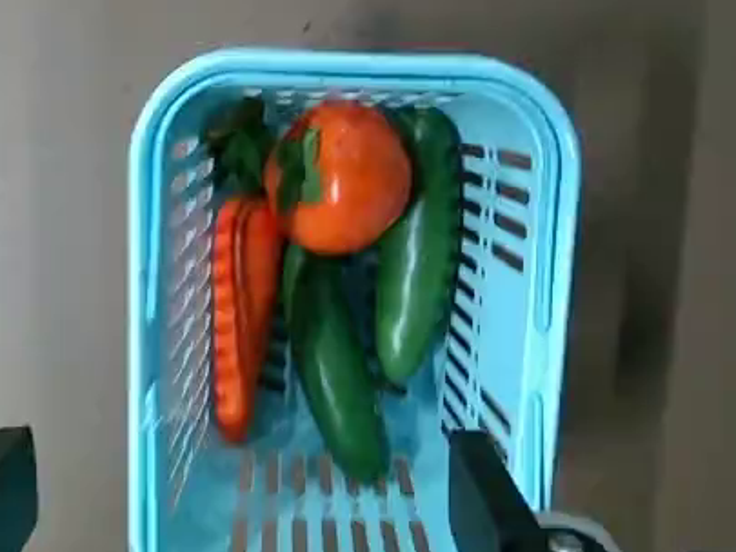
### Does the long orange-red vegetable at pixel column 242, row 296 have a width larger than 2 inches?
nope

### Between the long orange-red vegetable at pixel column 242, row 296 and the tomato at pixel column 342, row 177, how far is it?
10.6 centimetres

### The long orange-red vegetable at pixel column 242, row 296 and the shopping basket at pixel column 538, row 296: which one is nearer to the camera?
the shopping basket

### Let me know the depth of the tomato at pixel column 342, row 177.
37.6 centimetres

